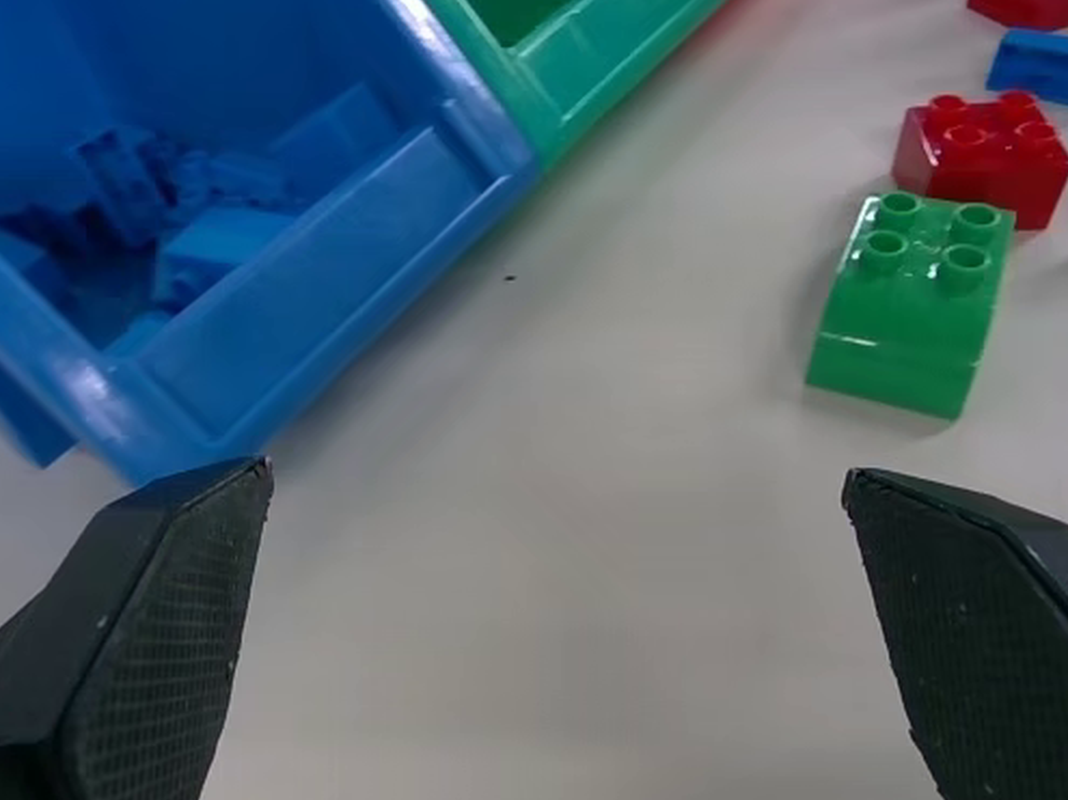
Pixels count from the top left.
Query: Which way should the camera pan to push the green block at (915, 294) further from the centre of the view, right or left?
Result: left
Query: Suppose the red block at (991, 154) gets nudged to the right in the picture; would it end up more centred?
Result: no
